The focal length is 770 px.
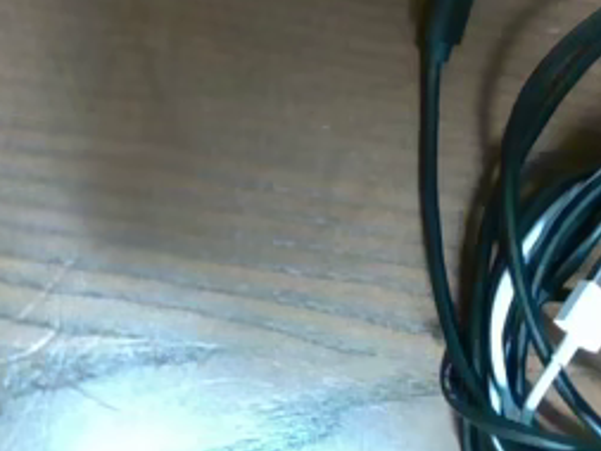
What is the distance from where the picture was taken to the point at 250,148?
21.1 centimetres

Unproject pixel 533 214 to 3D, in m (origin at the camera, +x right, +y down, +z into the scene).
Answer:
(0.065, -0.003, 0.210)

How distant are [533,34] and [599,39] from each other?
0.060 feet

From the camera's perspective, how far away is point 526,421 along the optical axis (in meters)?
0.192

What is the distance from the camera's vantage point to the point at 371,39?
0.695 feet

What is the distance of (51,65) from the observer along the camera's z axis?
206 mm

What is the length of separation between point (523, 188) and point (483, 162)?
0.047ft

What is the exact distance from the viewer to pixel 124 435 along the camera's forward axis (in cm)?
21.5

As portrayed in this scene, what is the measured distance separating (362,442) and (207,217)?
0.078m

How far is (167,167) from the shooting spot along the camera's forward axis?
210 mm

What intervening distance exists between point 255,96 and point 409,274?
0.215 feet

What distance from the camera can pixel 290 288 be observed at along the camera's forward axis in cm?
21.5

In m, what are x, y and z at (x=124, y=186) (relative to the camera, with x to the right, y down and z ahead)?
(-0.046, -0.010, 0.209)

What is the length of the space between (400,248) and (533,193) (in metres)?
0.042

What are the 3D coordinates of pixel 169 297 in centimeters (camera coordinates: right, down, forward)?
(-3.5, 2.0, 21.3)

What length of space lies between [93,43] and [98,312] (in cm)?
7.1

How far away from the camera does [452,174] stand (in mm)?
217

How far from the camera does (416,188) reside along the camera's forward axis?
0.216m
